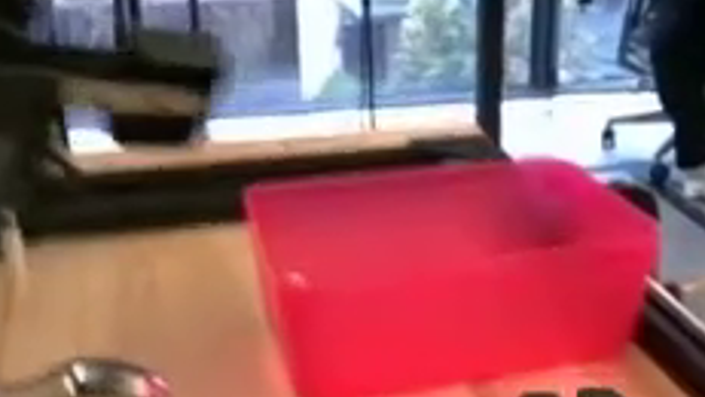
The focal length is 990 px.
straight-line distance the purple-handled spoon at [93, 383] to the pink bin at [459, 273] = 0.174 meters
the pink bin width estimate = 0.181 meters
